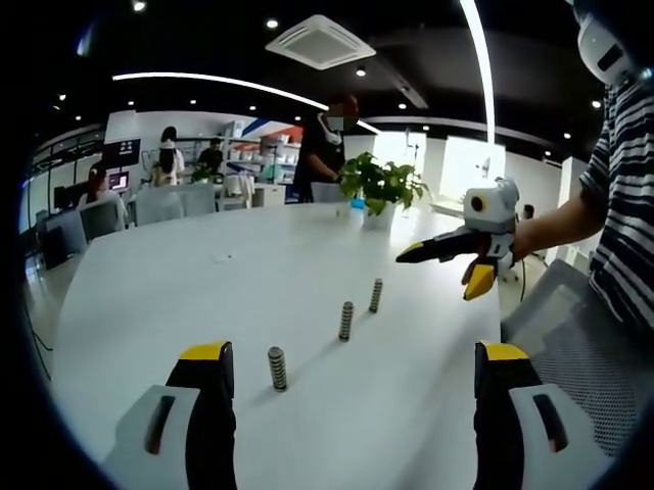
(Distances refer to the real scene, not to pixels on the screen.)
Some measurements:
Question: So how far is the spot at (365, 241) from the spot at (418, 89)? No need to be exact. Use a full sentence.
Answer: The distance of the spot at (365, 241) from the spot at (418, 89) is about 341 centimeters.

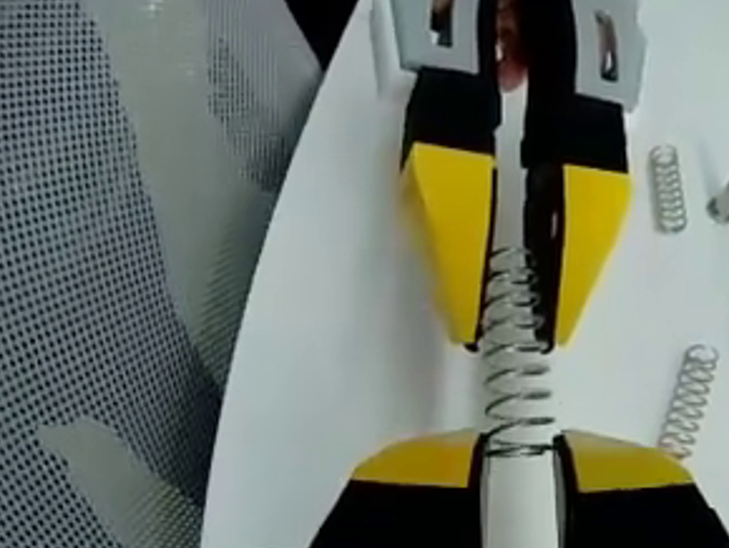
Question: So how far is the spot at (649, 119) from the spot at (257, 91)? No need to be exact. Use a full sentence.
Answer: The distance of the spot at (649, 119) from the spot at (257, 91) is about 24 centimeters.

